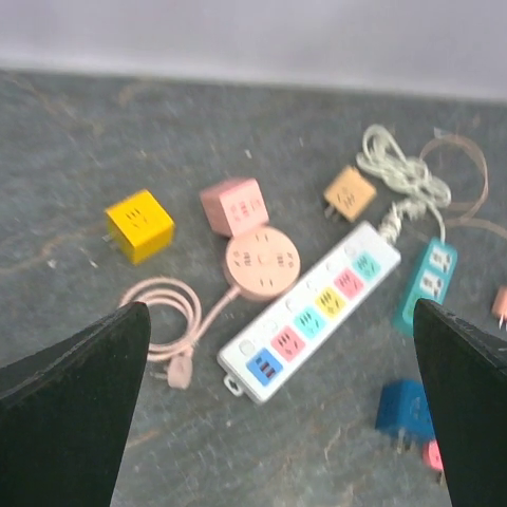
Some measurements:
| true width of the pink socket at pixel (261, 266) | 10.4 cm |
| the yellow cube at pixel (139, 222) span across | 6.8 cm |
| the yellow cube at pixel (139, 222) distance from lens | 54.7 cm |
